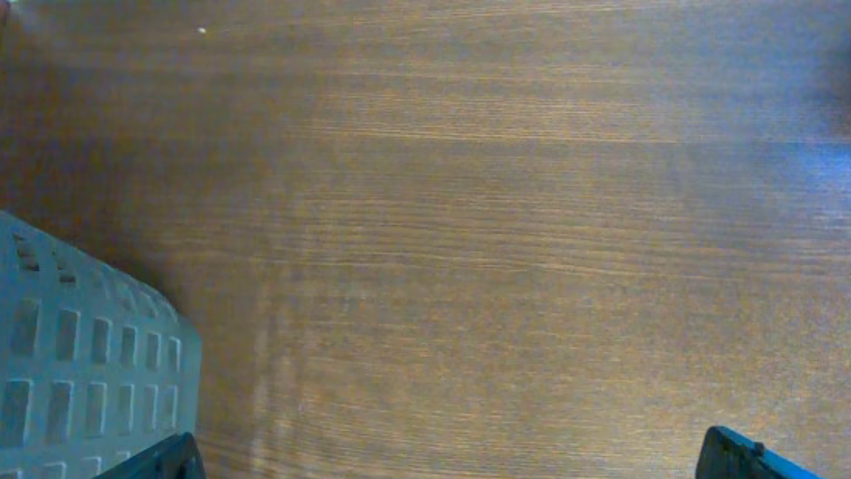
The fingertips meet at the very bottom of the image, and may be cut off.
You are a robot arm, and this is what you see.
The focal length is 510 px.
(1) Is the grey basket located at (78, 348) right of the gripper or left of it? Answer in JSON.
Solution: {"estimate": "left"}
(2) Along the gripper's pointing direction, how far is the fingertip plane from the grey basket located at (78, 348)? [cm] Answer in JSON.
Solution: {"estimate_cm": 13.3}
